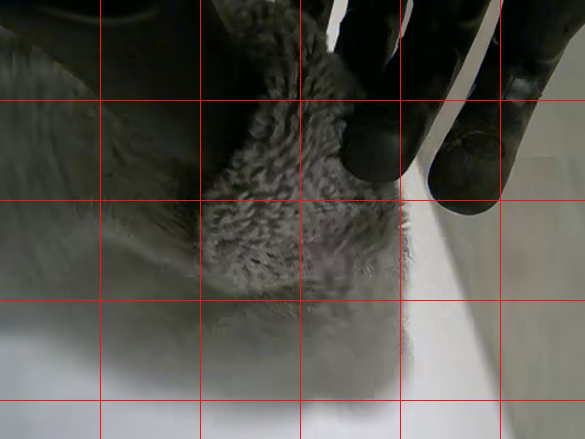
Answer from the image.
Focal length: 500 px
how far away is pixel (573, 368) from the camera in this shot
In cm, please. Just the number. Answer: 55.7
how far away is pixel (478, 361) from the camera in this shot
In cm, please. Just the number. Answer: 58.0
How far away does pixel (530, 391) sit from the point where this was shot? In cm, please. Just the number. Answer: 58.2
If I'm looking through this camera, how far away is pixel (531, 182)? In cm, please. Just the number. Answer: 57.9
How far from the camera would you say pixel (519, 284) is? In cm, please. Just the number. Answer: 58.9
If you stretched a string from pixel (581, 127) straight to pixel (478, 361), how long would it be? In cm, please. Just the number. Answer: 29.7
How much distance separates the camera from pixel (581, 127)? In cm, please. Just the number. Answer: 54.9
